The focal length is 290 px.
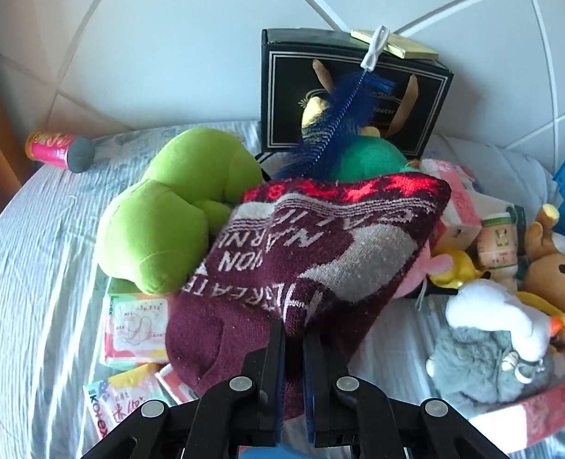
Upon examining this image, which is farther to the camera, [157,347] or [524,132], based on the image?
[524,132]

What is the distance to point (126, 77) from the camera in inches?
16.77

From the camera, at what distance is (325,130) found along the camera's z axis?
308 mm

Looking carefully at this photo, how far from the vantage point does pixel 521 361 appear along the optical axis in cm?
17.7

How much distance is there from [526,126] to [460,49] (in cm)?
31.9

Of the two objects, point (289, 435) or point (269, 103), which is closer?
point (289, 435)

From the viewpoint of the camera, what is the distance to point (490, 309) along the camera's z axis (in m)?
0.207

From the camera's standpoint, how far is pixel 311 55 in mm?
323

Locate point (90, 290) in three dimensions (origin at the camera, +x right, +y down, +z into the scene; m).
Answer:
(-0.236, 0.069, 0.288)

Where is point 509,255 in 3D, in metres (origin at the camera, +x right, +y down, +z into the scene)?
(0.258, 0.024, 0.251)

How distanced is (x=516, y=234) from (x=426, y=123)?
226 millimetres

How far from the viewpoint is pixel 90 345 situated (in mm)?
247

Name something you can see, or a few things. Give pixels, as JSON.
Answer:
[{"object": "maroon sock", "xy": [300, 270]}]

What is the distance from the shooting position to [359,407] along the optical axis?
66 mm

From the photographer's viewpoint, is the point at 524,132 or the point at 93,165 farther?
the point at 524,132

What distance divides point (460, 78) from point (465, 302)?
47.8 centimetres

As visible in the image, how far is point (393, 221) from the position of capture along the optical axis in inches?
5.30

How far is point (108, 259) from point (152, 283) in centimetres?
6.1
